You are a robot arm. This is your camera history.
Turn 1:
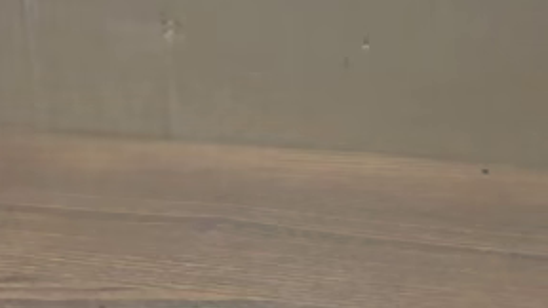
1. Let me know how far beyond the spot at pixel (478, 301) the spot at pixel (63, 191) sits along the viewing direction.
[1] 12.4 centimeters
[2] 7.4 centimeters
1
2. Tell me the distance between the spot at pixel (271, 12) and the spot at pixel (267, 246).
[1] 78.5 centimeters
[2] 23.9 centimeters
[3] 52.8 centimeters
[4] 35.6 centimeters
2
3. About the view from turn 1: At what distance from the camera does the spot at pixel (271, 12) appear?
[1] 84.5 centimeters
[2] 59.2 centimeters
2
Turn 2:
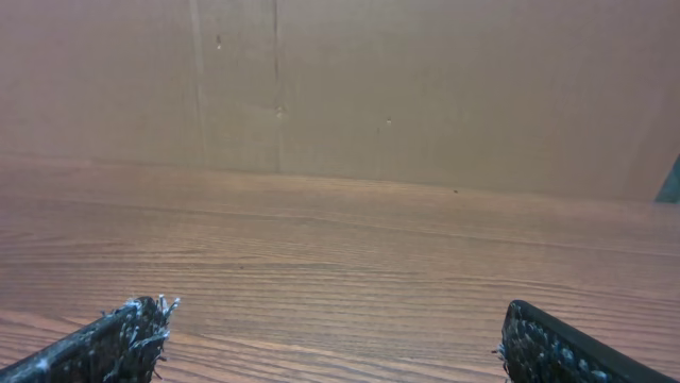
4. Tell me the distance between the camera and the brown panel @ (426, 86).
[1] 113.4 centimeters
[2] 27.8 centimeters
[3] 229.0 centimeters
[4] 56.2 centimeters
4
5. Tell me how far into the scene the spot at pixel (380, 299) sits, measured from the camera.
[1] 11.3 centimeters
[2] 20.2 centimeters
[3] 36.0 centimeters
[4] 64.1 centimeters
3
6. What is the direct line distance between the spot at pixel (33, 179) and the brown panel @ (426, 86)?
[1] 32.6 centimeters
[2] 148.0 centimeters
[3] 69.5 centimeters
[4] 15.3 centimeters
3
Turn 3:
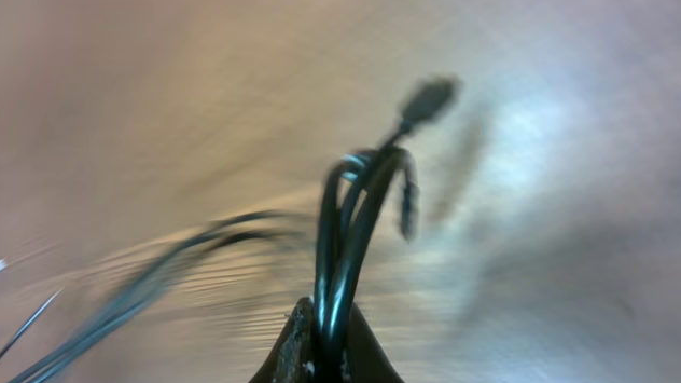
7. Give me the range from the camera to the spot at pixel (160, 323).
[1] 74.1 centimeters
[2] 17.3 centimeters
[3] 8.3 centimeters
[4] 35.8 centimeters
4
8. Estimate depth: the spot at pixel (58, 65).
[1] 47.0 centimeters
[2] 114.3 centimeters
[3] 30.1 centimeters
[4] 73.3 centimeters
1
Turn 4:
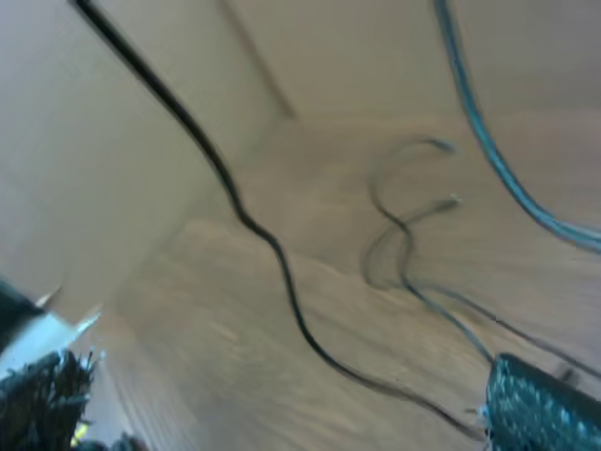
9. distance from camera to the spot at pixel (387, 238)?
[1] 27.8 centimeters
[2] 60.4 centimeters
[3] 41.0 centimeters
2
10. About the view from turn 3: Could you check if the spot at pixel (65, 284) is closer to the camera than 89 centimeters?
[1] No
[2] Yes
2
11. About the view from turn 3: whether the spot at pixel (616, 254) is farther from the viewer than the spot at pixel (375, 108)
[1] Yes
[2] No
2
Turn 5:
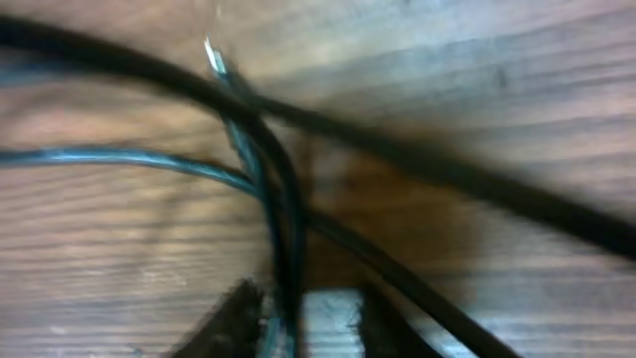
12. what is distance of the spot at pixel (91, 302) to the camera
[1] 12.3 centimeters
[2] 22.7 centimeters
1
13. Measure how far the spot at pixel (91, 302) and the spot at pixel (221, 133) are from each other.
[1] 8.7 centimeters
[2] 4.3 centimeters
1
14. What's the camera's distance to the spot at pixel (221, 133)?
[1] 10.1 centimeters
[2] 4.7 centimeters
1
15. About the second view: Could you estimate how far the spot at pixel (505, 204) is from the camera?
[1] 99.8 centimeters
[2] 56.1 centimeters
2
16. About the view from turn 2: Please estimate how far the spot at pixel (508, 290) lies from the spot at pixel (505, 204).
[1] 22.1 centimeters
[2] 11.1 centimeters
1
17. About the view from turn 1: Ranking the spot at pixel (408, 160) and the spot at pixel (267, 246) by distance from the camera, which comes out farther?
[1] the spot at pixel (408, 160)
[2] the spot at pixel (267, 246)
1
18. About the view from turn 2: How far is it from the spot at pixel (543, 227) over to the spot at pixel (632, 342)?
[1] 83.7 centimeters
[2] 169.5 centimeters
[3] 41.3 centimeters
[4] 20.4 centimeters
4
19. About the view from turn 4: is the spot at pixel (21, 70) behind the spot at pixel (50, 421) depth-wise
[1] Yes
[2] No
1
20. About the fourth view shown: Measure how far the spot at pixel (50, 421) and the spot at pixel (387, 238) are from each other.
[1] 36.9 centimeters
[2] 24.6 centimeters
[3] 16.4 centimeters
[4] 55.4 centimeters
4
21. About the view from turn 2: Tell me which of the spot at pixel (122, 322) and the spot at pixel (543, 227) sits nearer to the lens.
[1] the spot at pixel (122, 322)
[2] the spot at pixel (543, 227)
1
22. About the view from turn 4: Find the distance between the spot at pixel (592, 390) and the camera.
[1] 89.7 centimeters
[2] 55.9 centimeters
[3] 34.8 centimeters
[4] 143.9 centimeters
3
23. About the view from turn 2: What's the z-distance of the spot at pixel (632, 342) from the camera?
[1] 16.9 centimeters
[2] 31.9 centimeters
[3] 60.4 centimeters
2
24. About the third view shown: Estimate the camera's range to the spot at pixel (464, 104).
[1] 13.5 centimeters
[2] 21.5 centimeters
2
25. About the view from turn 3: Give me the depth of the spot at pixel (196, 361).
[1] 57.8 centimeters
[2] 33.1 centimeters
2
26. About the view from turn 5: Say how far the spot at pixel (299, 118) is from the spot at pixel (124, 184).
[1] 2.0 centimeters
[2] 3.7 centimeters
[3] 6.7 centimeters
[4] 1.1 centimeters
3
